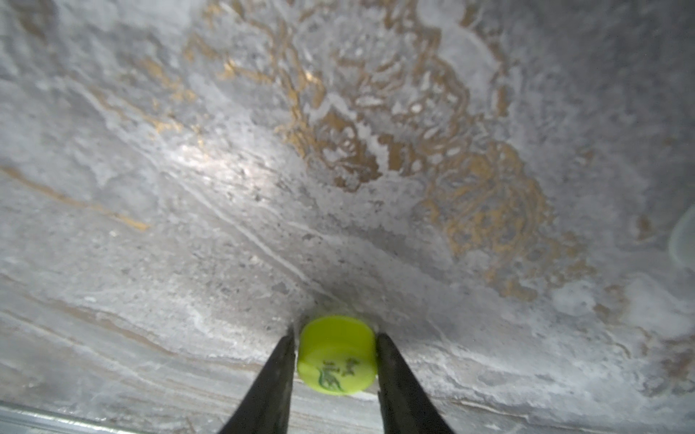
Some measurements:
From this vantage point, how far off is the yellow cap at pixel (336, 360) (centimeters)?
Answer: 8.2 centimeters
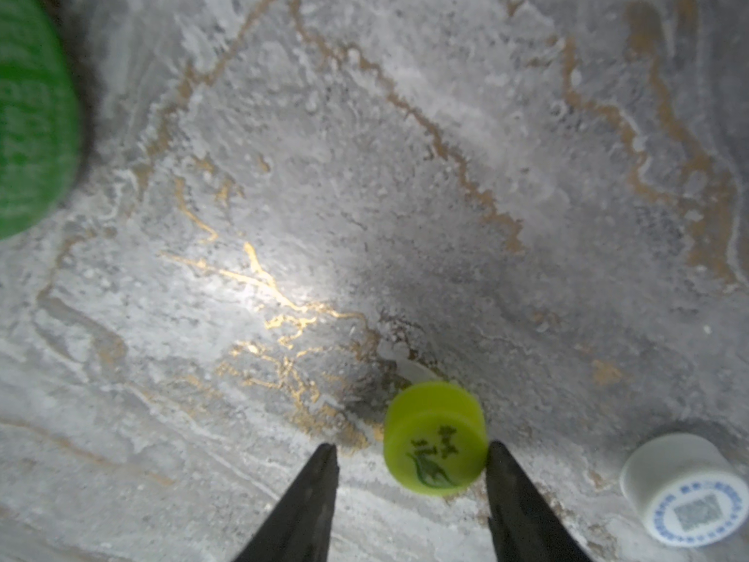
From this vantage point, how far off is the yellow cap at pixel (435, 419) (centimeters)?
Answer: 8.5 centimeters
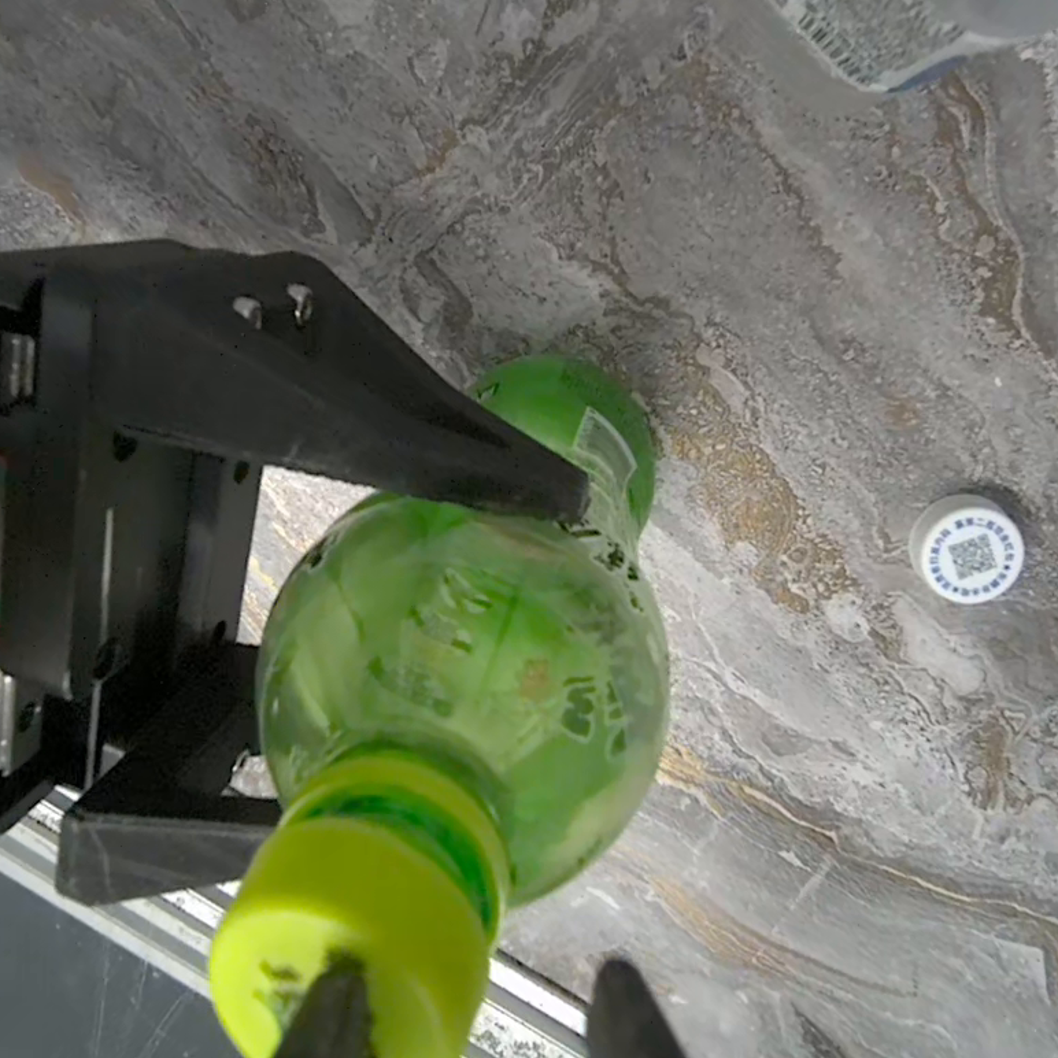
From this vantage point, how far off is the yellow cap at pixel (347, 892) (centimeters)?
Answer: 9.5 centimeters
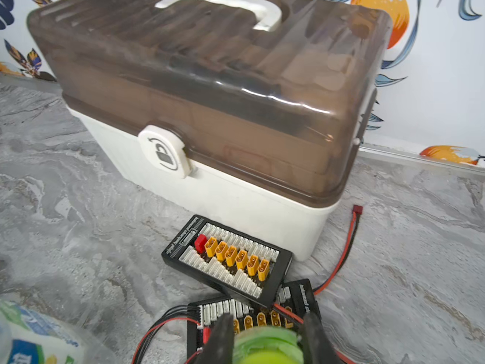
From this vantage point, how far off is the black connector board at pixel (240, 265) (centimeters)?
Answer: 27.7 centimeters
